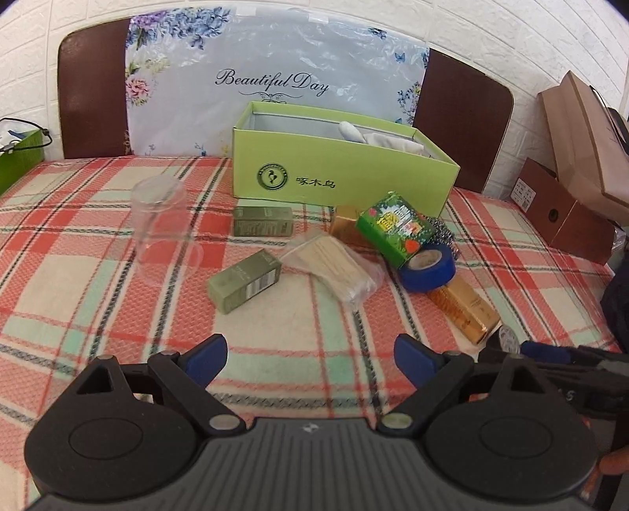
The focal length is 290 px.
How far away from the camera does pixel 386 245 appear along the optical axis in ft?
0.877

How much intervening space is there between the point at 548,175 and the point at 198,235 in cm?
61.6

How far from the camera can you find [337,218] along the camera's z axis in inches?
11.59

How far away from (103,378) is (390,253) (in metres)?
0.245

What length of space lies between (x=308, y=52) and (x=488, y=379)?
0.453 m

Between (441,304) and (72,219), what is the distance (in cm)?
42.3

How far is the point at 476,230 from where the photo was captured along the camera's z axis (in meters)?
0.395

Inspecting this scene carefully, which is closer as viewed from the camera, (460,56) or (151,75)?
(151,75)

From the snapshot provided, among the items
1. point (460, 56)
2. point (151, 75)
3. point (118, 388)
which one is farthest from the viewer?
point (460, 56)

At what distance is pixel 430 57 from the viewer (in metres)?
0.360

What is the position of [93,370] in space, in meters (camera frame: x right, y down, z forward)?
(-0.073, 0.035, 0.074)

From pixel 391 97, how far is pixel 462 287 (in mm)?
333

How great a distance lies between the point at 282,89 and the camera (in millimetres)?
389

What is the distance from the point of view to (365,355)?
8.24 inches

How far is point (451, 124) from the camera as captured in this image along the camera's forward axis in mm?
440

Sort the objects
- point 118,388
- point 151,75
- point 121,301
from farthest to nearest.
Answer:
point 151,75 > point 121,301 > point 118,388

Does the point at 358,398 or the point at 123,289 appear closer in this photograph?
the point at 358,398

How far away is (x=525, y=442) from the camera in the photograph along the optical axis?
0.138ft

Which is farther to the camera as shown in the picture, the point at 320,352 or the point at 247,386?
the point at 320,352

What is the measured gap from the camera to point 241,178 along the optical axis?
0.323 meters

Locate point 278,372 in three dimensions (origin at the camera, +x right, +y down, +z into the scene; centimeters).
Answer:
(-2.1, 7.2, 19.0)

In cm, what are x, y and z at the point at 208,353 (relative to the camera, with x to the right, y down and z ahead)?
(-4.4, 3.8, 11.9)

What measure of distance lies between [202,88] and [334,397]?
0.448 meters
